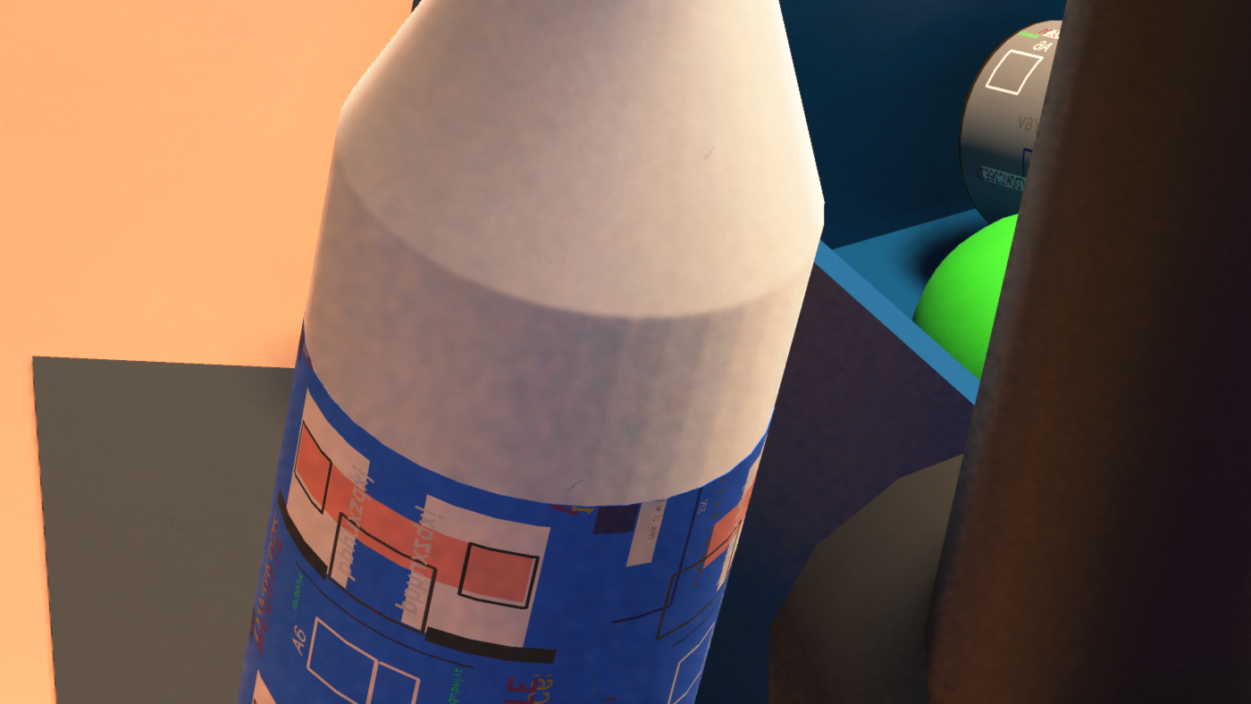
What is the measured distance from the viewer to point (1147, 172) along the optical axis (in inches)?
16.22

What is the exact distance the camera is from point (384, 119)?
0.54 meters

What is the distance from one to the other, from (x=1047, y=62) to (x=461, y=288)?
0.34 meters

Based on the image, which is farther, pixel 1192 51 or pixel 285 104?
pixel 285 104

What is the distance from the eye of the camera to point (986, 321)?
77.8 centimetres

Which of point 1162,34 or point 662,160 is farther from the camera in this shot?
point 662,160

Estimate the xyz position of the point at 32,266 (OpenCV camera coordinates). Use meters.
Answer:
(-0.135, -0.019, 0.823)

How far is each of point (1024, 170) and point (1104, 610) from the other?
0.40 m

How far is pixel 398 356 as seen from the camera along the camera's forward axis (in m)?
0.54

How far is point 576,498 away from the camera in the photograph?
545mm

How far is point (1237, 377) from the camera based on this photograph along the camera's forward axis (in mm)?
422

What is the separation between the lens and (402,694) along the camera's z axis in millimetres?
571

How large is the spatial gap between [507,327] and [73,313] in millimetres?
304

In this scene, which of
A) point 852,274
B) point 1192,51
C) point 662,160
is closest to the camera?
point 1192,51

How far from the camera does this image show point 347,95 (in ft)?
2.97

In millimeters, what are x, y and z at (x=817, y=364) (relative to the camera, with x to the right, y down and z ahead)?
(36, 2, 671)

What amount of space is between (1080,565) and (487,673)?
145 mm

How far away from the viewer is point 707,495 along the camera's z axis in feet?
1.83

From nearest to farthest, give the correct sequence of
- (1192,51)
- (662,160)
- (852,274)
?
(1192,51) → (662,160) → (852,274)

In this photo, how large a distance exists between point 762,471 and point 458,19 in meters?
0.19

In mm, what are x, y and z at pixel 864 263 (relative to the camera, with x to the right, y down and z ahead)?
(58, -22, 881)

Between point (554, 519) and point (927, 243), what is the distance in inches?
14.21

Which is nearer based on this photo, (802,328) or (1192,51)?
(1192,51)
